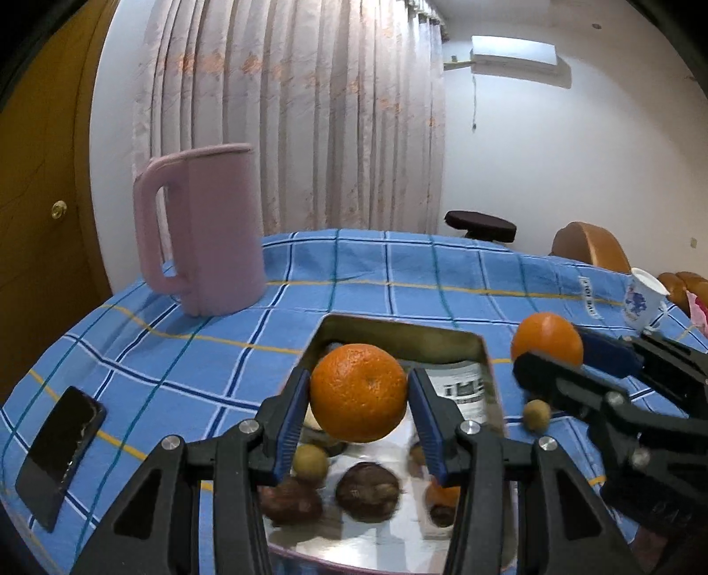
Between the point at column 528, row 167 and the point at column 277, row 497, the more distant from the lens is the point at column 528, row 167.
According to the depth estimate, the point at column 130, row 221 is 61 cm from the camera.
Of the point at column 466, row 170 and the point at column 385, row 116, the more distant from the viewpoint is the point at column 466, row 170.
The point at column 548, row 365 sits 9 cm from the camera.
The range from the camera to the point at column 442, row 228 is 252 cm.
